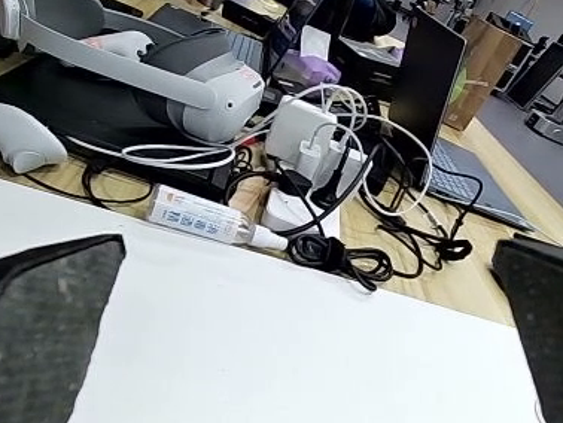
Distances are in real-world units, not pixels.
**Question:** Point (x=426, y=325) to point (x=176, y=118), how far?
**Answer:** 348 mm

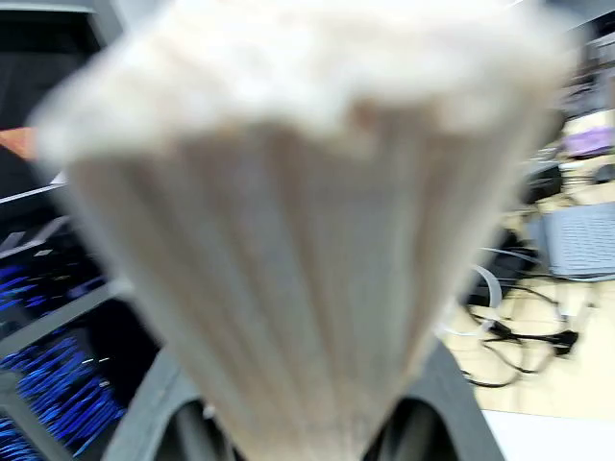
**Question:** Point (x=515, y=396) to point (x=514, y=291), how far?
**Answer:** 255 mm

